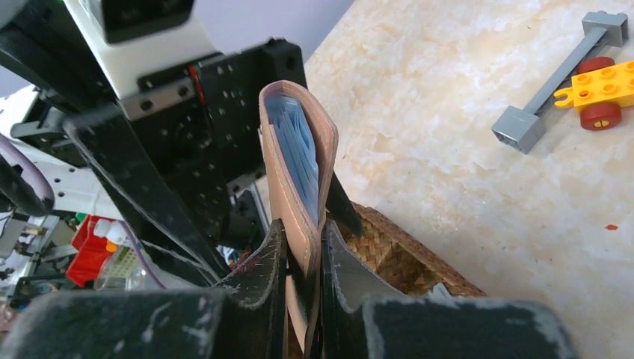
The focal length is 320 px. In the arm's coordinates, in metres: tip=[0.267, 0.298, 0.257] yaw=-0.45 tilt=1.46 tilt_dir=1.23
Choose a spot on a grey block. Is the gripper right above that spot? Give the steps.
Grey block: pixel (518, 129)
Going straight down, the gripper lands at: (482, 302)
Offset right in the picture ≈ 0.082 m
Offset up in the picture ≈ 0.142 m
Picture right, in the arm's axes = (cos(yaw), sin(yaw)) = (cos(-0.45), sin(-0.45)) = (0.900, -0.435)
Picture up, in the arm's axes = (-sin(yaw), cos(yaw)) = (0.435, 0.900)
Move = offset right · picture right + offset up · picture up = 0.082 · (0.900, -0.435) + 0.142 · (0.435, 0.900) = (0.136, 0.092) m
New position = tip + move = (0.267, 0.298) + (0.136, 0.092) = (0.403, 0.390) m
Length of the move = √(0.136² + 0.092²) = 0.164 m
Lined up (within 0.02 m)? 0.164 ≥ 0.02, so no
